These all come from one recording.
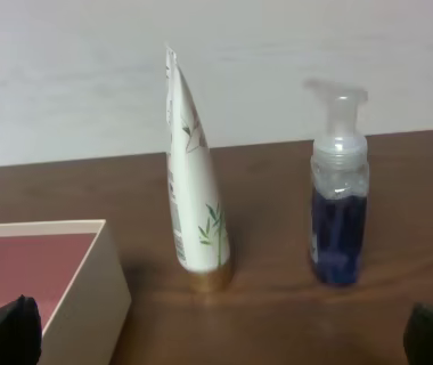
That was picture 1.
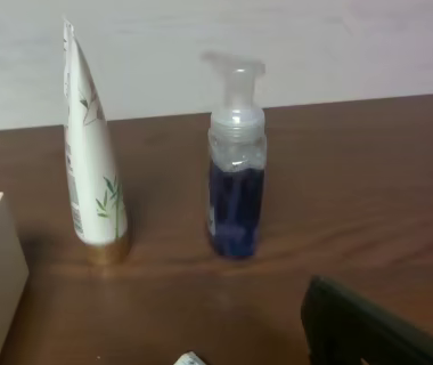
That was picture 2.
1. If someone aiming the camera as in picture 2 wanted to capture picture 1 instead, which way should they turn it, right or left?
Left.
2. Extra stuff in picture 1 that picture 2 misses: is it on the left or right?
Left.
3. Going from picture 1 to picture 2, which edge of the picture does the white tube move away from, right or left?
Right.
